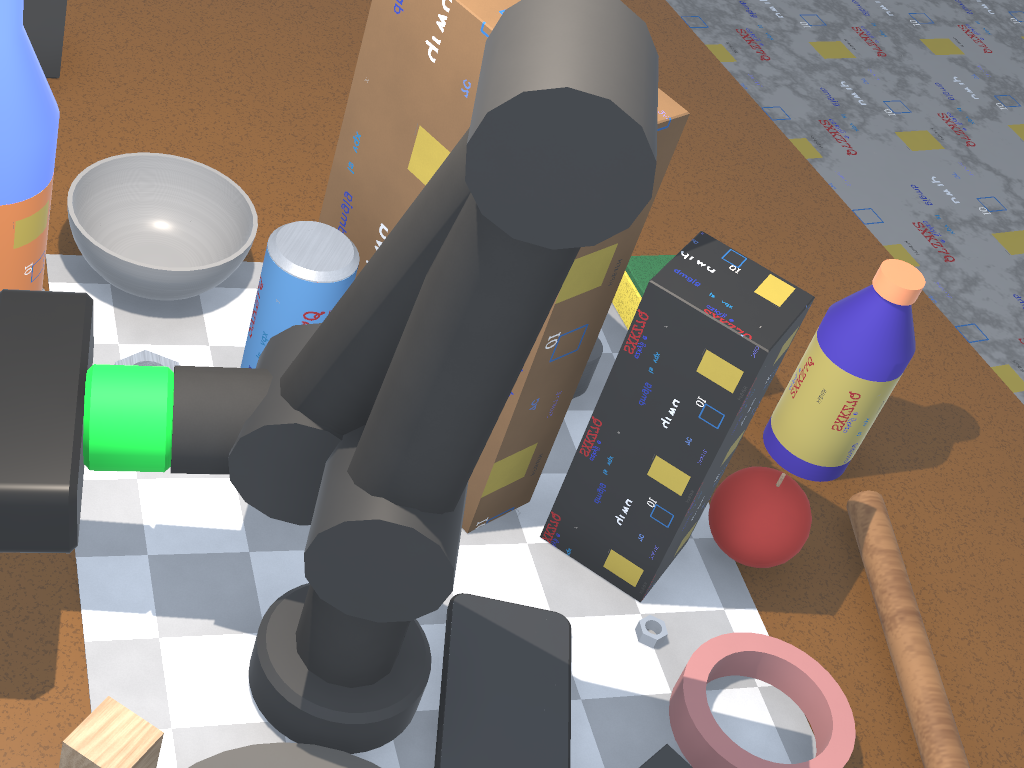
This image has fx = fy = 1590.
the bowl at pixel (160, 224) z-depth = 42.5 inches.
distance the box at pixel (673, 411) to the nut at pixel (653, 626) = 5.8 inches.
measured depth of the bottle at pixel (846, 376) = 40.4 inches.
